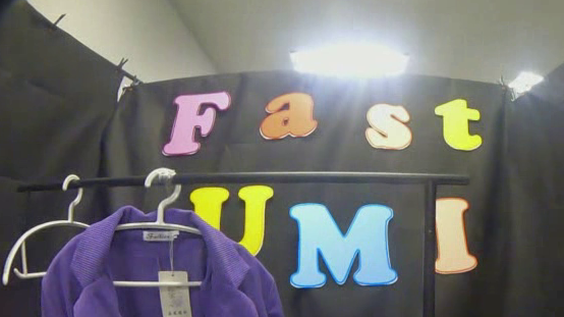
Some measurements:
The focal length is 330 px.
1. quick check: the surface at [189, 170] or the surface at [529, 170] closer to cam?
surface at [529, 170]
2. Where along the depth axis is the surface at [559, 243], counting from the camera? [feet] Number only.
2.1
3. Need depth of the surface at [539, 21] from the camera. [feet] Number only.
6.0
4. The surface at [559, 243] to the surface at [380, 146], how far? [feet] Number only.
2.4
